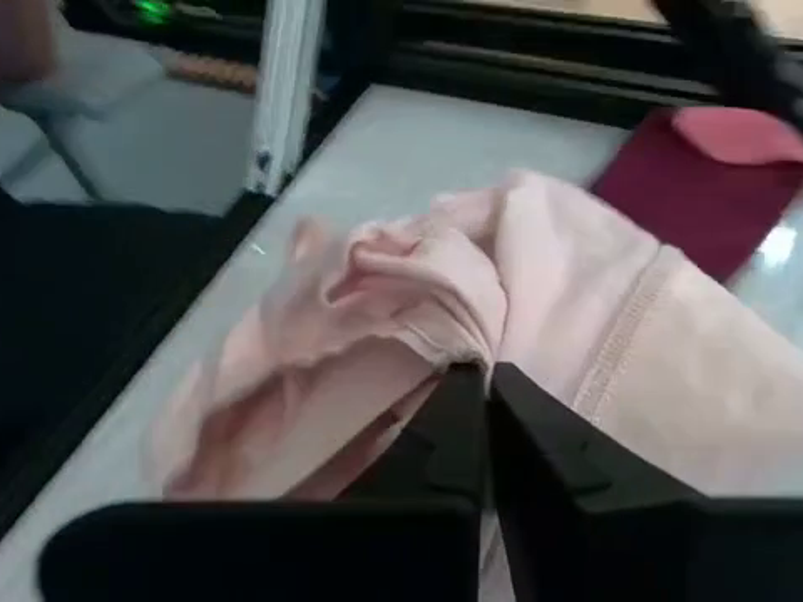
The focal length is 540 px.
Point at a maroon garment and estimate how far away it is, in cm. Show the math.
Position in the image: (706, 203)
Edge pixels: (635, 130), (772, 227)
Size in the image = sqrt((772 - 635)^2 + (227 - 130)^2) = 168 px
Actual size ≈ 7.5 cm
Depth = focal length * actual size / size in the image = 540 * 7.5 / 168 = 24.1 cm
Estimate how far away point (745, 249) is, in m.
0.226
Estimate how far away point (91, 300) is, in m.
0.268
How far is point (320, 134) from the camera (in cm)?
30.9
